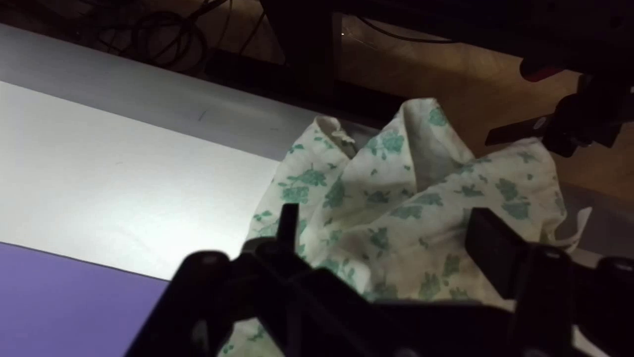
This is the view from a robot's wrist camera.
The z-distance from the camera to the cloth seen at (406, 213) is 17.2 cm.
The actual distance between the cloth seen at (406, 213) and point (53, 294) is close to 22.2 cm.
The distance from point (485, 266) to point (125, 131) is 21.0 cm.
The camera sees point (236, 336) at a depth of 19.3 cm.
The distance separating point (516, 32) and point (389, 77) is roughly 72.9 cm.
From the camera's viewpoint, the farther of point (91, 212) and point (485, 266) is point (91, 212).
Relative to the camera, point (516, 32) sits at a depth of 20.7 cm.
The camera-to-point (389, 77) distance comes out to 91.2 cm.
